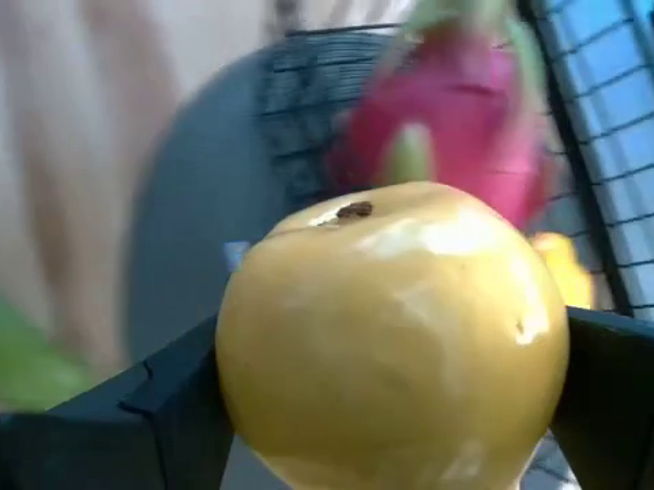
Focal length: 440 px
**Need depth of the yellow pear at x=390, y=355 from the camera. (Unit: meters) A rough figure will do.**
Close to 0.06 m.

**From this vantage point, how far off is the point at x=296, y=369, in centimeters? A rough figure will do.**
I'd estimate 7 cm.

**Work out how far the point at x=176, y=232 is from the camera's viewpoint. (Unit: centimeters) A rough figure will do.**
25 cm, roughly.

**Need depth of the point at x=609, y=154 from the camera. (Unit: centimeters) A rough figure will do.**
Roughly 43 cm from the viewpoint.

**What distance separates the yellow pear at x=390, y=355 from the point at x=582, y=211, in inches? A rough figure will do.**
About 16 in apart.

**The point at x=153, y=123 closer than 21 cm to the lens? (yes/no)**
no

